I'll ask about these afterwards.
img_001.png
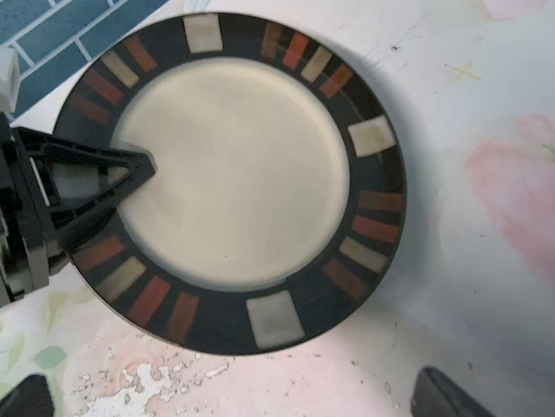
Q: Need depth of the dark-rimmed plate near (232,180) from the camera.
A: about 9.8 inches
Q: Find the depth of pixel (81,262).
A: about 7.6 inches
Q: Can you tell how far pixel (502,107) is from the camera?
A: about 12.4 inches
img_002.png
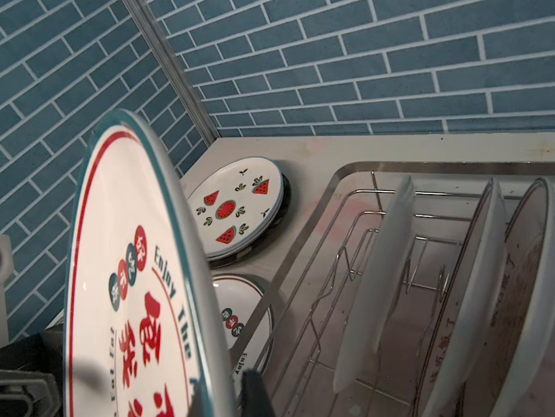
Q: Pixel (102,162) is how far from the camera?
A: about 6.4 inches
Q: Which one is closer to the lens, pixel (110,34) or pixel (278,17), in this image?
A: pixel (278,17)
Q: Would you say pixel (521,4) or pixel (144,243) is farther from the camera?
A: pixel (521,4)
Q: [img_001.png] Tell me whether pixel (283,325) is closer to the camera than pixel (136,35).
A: yep
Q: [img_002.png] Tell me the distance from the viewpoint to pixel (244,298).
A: about 19.8 inches
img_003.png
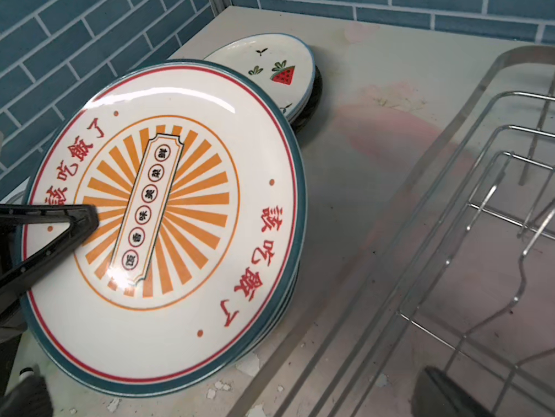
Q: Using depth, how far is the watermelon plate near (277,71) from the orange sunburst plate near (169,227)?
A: about 13.5 inches
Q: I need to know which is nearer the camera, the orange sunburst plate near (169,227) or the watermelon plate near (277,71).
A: the orange sunburst plate
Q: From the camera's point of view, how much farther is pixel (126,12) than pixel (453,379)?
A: about 13.6 inches
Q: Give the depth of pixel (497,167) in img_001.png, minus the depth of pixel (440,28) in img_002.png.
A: -9.1 inches
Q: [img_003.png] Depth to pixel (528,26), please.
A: about 19.0 inches
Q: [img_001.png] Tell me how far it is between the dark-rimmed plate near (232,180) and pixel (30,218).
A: about 4.8 inches
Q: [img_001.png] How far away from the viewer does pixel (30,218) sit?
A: about 6.5 inches
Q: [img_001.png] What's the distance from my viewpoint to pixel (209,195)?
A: about 9.5 inches
